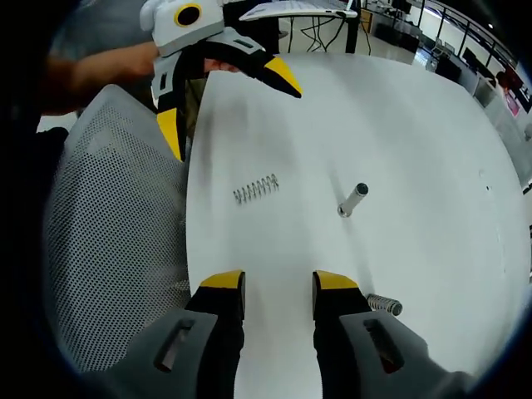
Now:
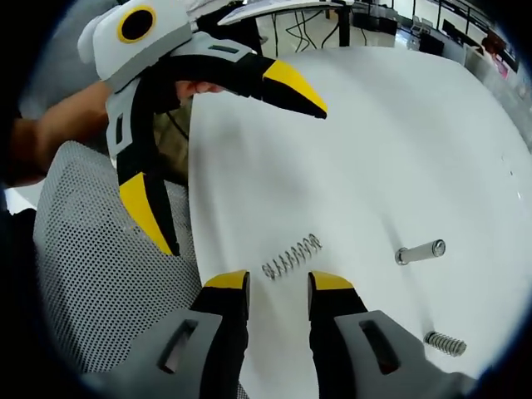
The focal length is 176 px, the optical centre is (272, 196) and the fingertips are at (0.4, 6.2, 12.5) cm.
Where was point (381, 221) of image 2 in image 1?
[329, 174]
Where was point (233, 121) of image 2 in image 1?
[240, 94]
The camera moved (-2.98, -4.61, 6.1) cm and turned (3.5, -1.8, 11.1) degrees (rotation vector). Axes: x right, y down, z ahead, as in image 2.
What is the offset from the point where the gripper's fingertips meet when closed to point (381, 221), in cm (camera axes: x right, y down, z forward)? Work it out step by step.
Same point in image 1: (329, 174)
Lens distortion: too large to triangulate
Depth: about 14.1 cm
Right of the camera: about 10.1 cm
Down from the camera: about 2.4 cm
Offset = (right, down, depth) - fingertips = (10.1, 2.4, 14.1) - (0.4, 6.2, 12.5) = (9.7, -3.8, 1.6) cm
Would the fingertips close on that exact spot? no
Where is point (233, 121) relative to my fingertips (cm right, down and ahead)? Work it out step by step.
Same point in image 1: (240, 94)
Lens distortion: too large to triangulate
Depth: about 23.9 cm
Right of the camera: about -5.7 cm
Down from the camera: about -11.0 cm
Offset = (right, down, depth) - fingertips = (-5.7, -11.0, 23.9) - (0.4, 6.2, 12.5) = (-6.1, -17.2, 11.4) cm
Would the fingertips close on that exact spot? no
